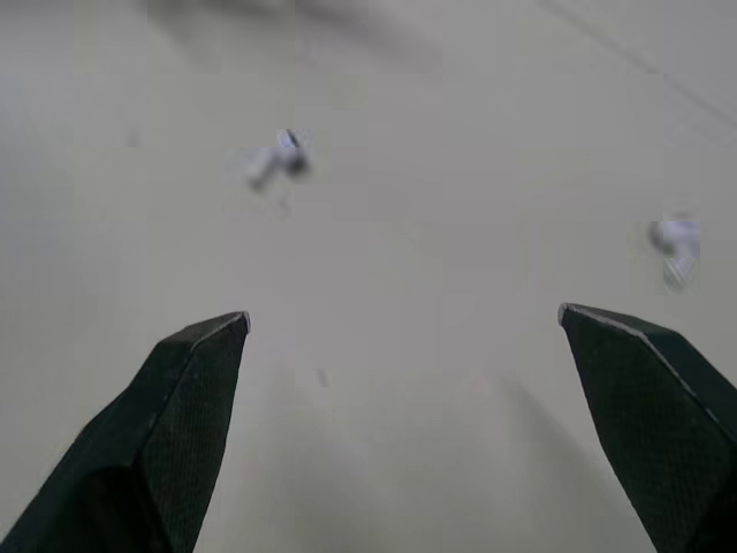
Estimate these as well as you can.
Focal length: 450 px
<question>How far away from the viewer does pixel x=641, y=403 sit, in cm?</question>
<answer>7.3</answer>
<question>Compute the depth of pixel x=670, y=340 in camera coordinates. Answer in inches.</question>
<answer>2.7</answer>
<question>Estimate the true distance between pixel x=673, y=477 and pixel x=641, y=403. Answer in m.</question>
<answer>0.011</answer>
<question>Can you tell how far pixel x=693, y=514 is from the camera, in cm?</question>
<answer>6.2</answer>
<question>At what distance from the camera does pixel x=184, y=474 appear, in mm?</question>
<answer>68</answer>
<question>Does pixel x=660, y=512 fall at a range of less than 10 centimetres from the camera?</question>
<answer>Yes.</answer>
